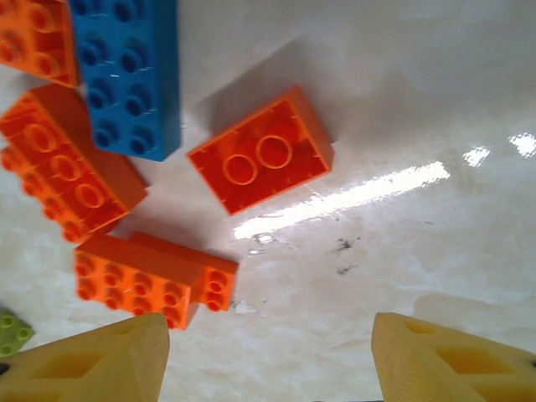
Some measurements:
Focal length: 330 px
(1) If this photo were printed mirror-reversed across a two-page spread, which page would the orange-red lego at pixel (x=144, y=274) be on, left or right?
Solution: right
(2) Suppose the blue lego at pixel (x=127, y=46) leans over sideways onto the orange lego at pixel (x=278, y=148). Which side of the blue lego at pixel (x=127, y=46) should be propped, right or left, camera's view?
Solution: right
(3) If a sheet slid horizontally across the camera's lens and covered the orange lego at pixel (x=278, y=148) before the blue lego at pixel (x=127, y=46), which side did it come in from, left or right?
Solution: right
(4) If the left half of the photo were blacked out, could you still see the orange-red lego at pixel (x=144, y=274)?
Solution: no
